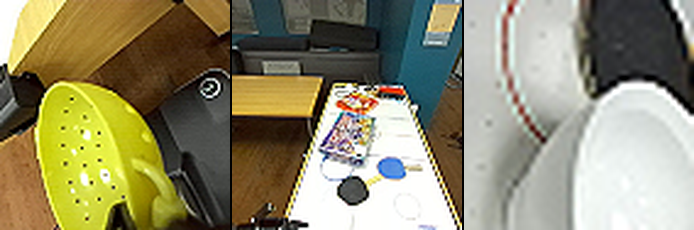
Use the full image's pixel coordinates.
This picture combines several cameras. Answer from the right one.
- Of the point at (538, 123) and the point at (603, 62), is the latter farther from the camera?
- Yes.
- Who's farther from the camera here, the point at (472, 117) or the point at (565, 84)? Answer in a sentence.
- The point at (565, 84) lies farther out.
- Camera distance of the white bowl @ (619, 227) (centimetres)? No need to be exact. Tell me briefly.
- Roughly 31 cm.
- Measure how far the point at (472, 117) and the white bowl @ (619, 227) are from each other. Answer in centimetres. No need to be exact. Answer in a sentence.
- It's about 11 cm.
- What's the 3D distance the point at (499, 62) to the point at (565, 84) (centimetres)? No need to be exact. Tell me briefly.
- Estimated: 6 cm.
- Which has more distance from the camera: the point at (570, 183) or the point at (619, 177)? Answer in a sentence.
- The more distant is the point at (619, 177).
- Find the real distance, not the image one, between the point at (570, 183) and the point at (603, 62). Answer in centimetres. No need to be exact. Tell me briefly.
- Around 17 cm.
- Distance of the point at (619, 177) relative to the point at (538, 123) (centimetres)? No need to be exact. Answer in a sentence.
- My estimate is 6 cm.
